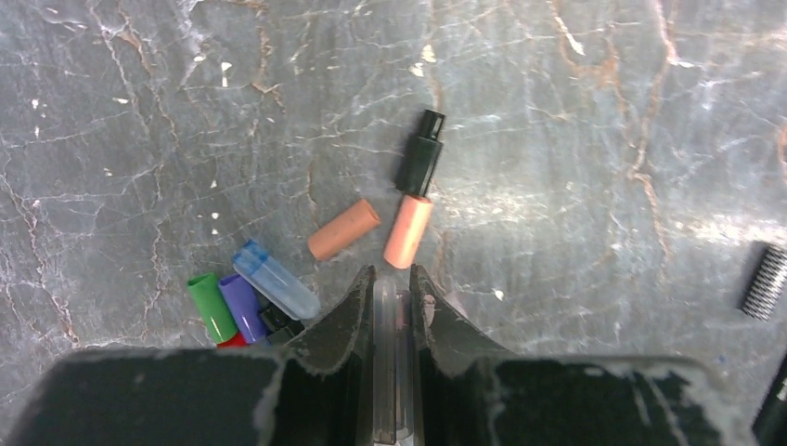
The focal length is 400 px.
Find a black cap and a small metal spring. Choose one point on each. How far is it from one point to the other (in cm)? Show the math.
Black cap: at (421, 152), depth ≈ 15.7 cm
Small metal spring: at (763, 293), depth ≈ 18.9 cm
Gap in the image plane ≈ 17.5 cm
Depth gap = 18.9 - 15.7 = 3.2 cm
Total distance = √(gap in the image plane² + depth gap²) = √(17.5² + 3.2²) = 17.8 cm
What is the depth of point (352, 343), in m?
0.080
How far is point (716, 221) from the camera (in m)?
0.185
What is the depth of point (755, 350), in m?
0.207
